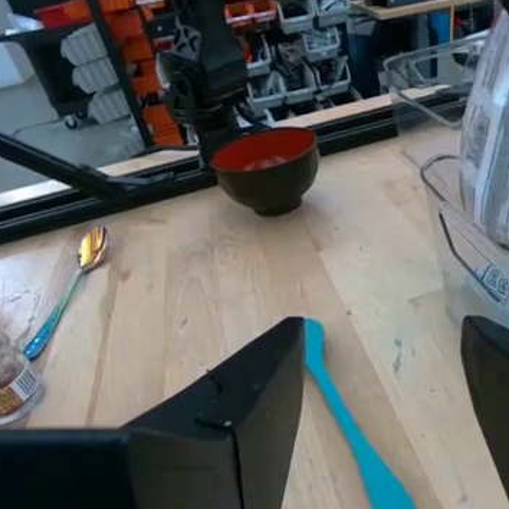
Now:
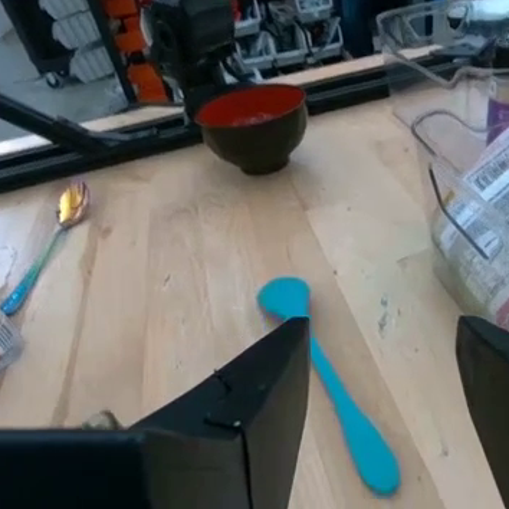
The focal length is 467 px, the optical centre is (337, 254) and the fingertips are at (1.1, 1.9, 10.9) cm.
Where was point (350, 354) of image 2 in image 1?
[365, 395]
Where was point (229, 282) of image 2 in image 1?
[244, 323]
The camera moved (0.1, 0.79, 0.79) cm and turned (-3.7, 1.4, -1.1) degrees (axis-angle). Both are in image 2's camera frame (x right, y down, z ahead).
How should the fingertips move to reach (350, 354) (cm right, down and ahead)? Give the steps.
In image 1: (365, 395)
Lens distortion: small
Without the rotation = (365, 395) rotated by (3.7, -1.4, 1.1) degrees = (351, 363)
Parallax in y = 363 - 354 = 9 px, too small to triangulate
Depth: about 28.6 cm
Right of the camera = (x - centre x) * depth / focal length = (350 - 337) * 28.6 / 467 = 0.8 cm
Down from the camera = (y - centre y) * depth / focal length = (354 - 254) * 28.6 / 467 = 6.1 cm
From the fingertips = (right, down, depth) - fingertips = (0.8, 6.1, 28.6) - (1.1, 1.9, 10.9) = (-0.3, 4.2, 17.7) cm
Would closing now pinch that exact spot? no
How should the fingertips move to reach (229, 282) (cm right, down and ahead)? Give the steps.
In image 1: (244, 323)
Lens distortion: small
Without the rotation = (244, 323) rotated by (3.7, -1.4, 1.1) degrees = (232, 291)
Parallax in y = 291 - 282 = 9 px, too small to triangulate
Depth: about 35.5 cm
Right of the camera = (x - centre x) * depth / focal length = (229 - 337) * 35.5 / 467 = -8.2 cm
Down from the camera = (y - centre y) * depth / focal length = (282 - 254) * 35.5 / 467 = 2.1 cm
From the fingertips = (right, down, depth) - fingertips = (-8.2, 2.1, 35.5) - (1.1, 1.9, 10.9) = (-9.3, 0.2, 24.6) cm
Would closing now pinch that exact spot? no
